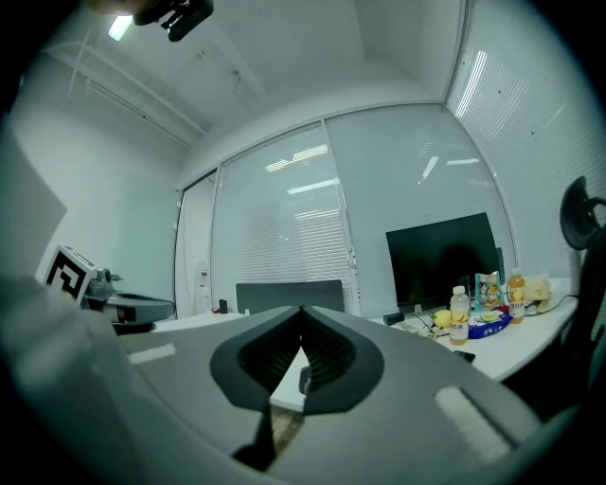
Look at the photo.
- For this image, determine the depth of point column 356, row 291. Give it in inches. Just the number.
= 30.2
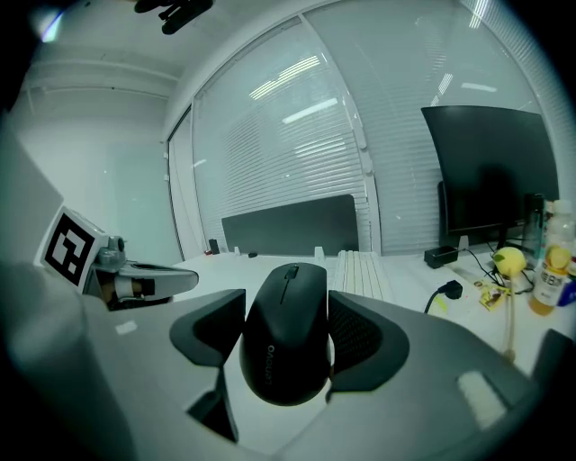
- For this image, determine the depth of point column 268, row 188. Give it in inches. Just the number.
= 26.5
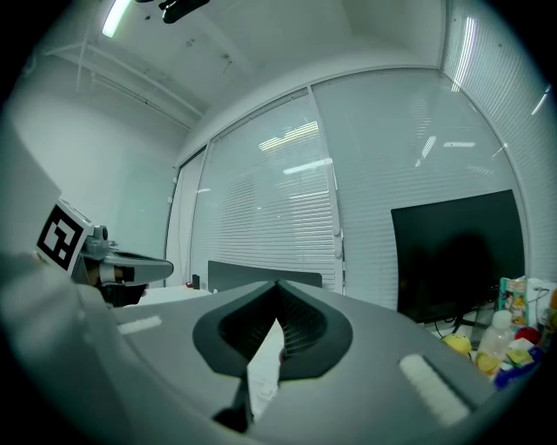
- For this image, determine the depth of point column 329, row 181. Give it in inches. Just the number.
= 23.7
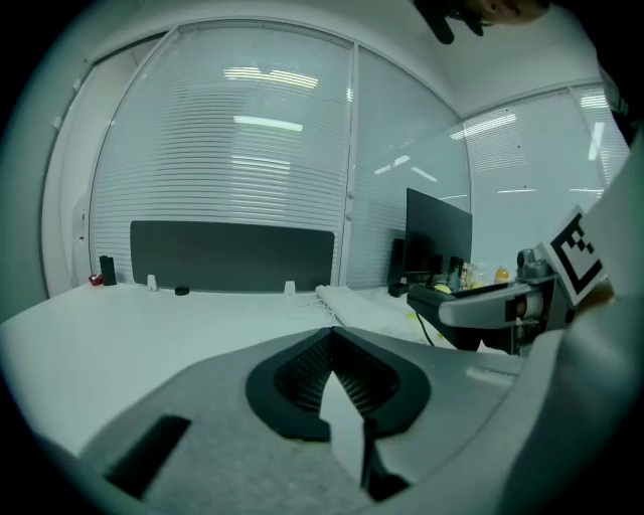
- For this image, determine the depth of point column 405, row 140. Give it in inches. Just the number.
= 27.2
